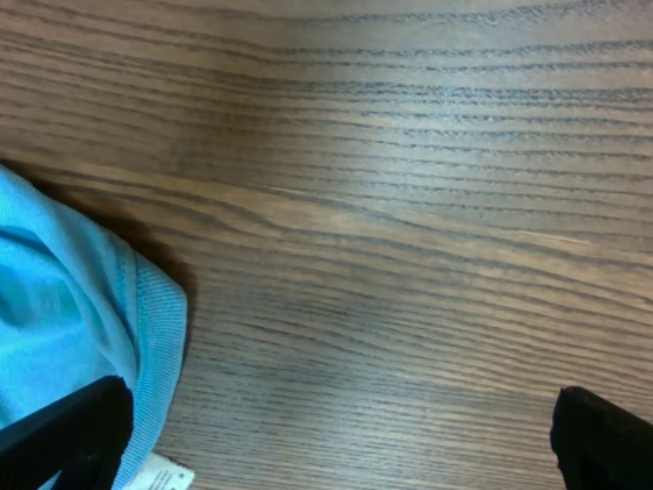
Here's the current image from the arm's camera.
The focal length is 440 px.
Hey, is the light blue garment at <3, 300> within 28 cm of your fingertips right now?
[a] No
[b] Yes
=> b
